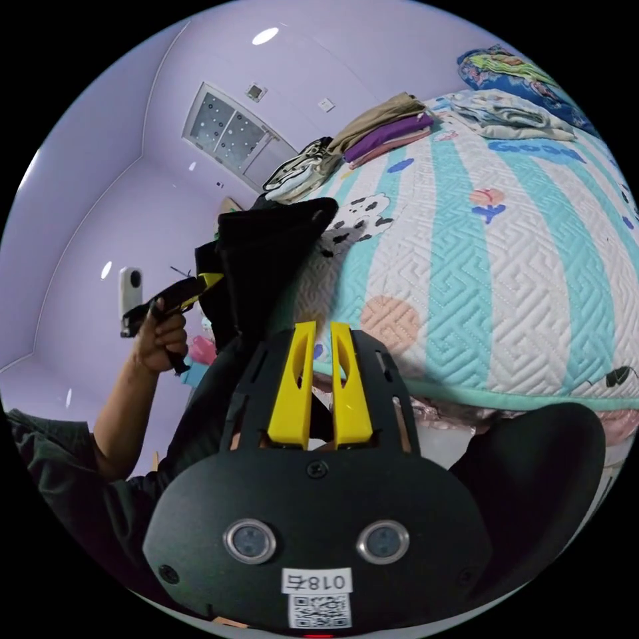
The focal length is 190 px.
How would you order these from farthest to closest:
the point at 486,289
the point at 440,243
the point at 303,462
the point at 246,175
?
1. the point at 246,175
2. the point at 440,243
3. the point at 486,289
4. the point at 303,462

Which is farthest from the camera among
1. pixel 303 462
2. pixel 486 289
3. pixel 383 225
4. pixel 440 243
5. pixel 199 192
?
pixel 199 192

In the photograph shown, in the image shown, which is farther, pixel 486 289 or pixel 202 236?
pixel 202 236

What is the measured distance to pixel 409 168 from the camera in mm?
326

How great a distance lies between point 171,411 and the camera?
2054 mm

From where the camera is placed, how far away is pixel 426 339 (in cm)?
17.9

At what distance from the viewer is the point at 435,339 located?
17.2cm

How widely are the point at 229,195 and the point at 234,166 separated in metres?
0.577

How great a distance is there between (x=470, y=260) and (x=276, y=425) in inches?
8.80

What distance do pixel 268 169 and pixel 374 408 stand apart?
2537 mm

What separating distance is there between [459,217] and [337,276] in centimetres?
20.4

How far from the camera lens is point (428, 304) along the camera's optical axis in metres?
0.182

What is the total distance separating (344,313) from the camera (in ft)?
0.864

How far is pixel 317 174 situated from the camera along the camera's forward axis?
25.16 inches

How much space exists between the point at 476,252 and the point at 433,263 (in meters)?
0.051

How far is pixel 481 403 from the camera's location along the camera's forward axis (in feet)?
0.452

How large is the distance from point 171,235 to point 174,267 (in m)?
0.510

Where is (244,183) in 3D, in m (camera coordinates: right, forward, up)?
(-1.020, 1.951, 1.882)

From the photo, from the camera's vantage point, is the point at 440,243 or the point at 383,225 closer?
the point at 440,243

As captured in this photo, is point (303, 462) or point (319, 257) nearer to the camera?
point (303, 462)

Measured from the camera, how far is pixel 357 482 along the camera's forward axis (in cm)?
4.1

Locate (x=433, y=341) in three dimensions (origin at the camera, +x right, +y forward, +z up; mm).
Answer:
(115, 173, -16)

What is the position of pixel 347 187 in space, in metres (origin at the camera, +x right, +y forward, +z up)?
(0.081, 0.489, 0.428)
